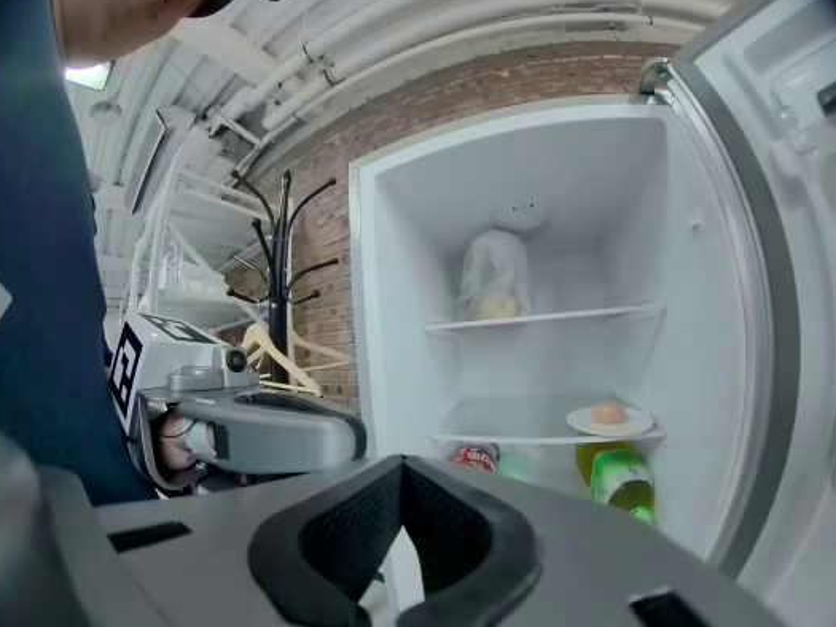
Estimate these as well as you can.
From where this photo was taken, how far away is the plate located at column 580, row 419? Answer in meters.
0.375 m

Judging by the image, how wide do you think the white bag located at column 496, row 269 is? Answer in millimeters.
136 mm

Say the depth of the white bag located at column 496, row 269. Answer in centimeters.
46.0 cm

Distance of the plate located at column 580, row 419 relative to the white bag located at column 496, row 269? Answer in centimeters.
33.0 cm

